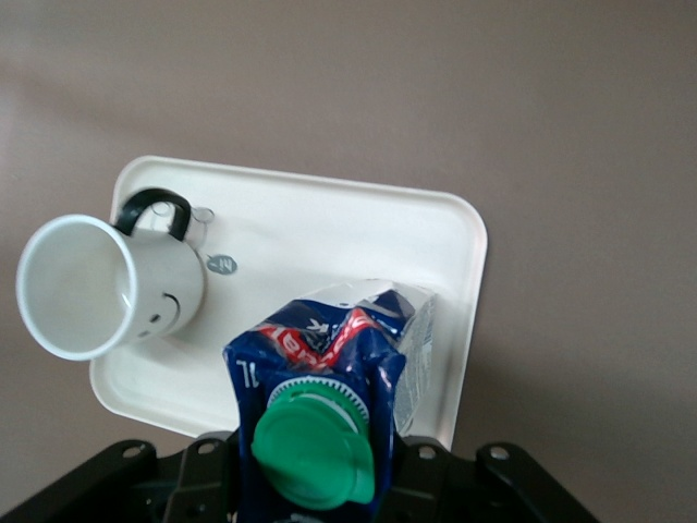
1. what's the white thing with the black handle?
A mug
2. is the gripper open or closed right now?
It's closed around something, with its jaws gripping either side.
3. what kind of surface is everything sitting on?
It's a plain, smooth grey-brown surface.
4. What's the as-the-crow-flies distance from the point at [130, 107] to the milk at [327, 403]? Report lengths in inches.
14.3 inches.
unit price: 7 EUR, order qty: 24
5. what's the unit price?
The unit price is 7 EUR.
